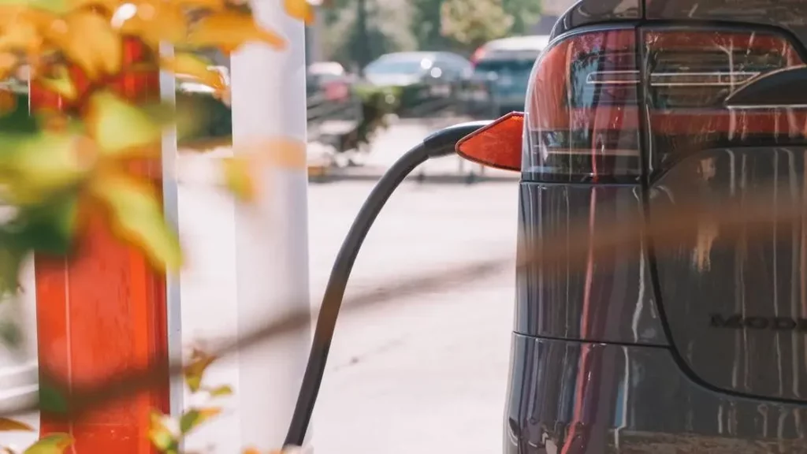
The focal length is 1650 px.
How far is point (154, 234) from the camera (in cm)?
151.6
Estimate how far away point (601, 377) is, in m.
2.482
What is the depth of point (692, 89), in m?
2.473
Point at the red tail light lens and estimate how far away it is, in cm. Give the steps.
Location: (585, 110)
Endpoints: (570, 182), (601, 31)
Size in pixels = sqrt((601 - 570)^2 + (182 - 31)^2) = 154 px
Actual size: about 23.6 cm
Distance from the camera = focal length * actual size / size in pixels = 1650 * 23.6 / 154 = 252.9 cm
